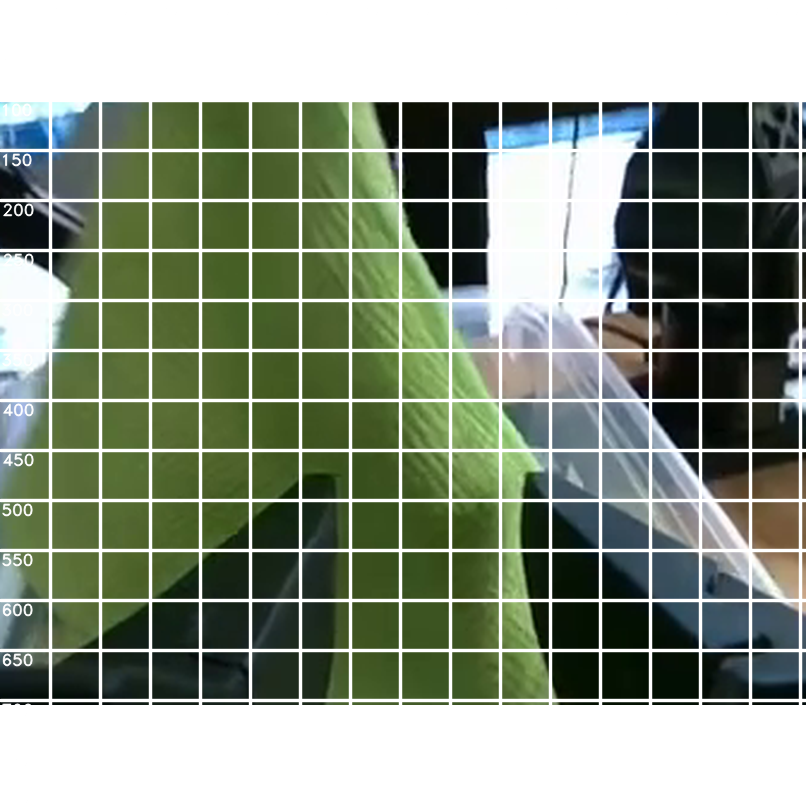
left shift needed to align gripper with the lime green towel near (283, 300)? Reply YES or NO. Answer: YES
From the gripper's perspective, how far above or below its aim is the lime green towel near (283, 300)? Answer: up: 2.5 centimeters
